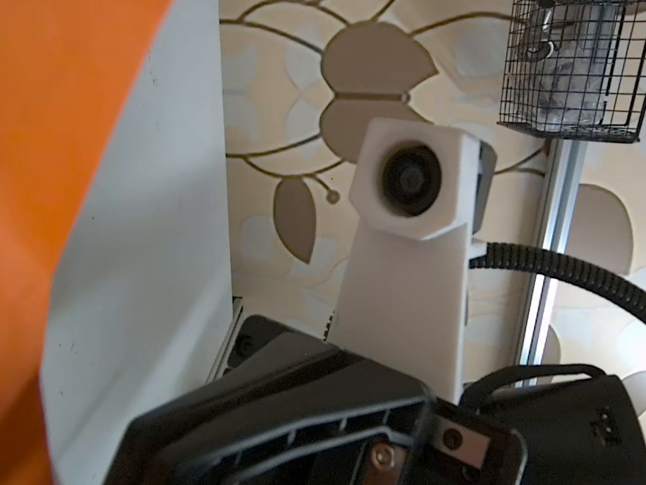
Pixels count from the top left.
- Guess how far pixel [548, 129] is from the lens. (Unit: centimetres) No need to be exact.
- 44 centimetres
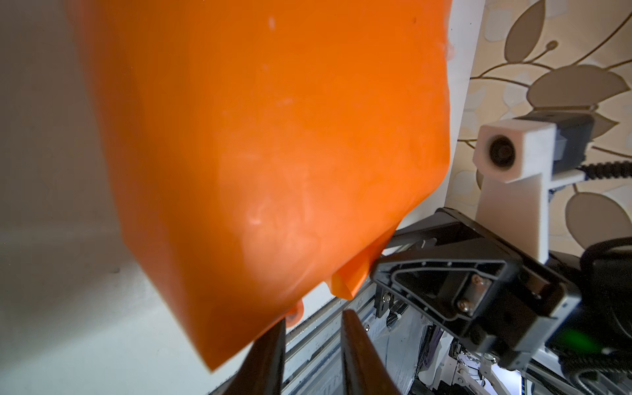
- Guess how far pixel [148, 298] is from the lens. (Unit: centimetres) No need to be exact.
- 11 centimetres
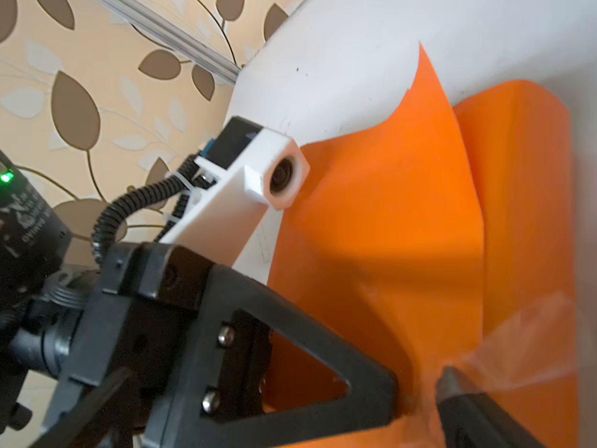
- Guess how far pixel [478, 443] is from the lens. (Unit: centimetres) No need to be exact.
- 7 centimetres
